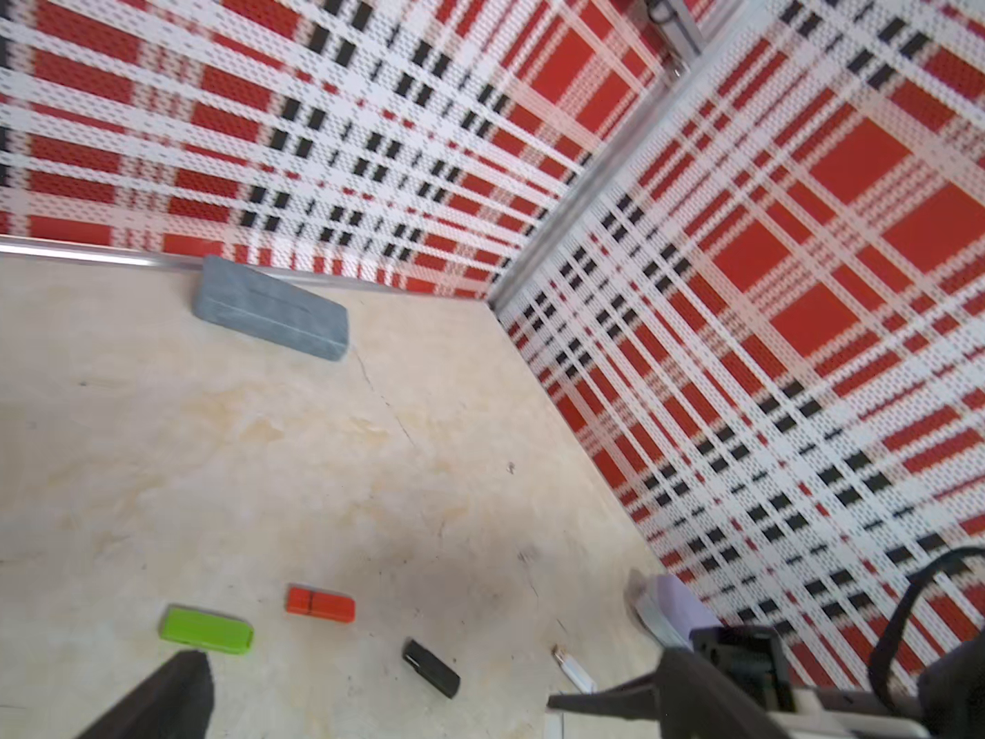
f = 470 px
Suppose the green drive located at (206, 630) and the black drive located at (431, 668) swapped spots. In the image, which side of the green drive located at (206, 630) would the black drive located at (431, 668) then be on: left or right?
left
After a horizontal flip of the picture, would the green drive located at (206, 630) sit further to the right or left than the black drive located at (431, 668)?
right
